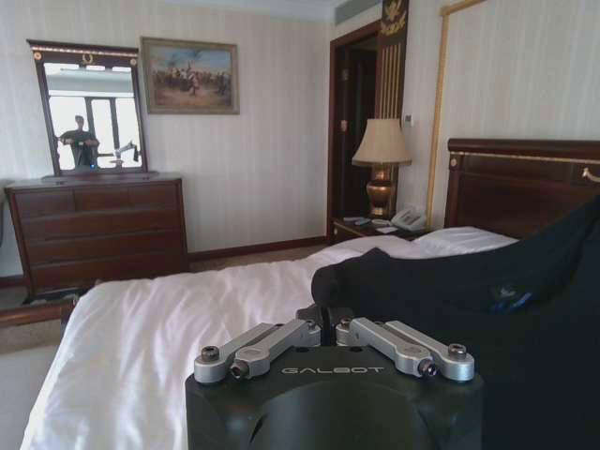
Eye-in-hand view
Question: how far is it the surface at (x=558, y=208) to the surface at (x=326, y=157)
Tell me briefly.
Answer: Roughly 2.41m in a straight line.

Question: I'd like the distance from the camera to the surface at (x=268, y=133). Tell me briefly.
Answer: Somewhere near 3.55m.

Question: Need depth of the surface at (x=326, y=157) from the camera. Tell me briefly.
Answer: That's 3.86m.

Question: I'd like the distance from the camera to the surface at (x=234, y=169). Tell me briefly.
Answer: The depth is 3.50m.

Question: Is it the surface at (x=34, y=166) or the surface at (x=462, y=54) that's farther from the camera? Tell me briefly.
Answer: The farther one is the surface at (x=34, y=166).

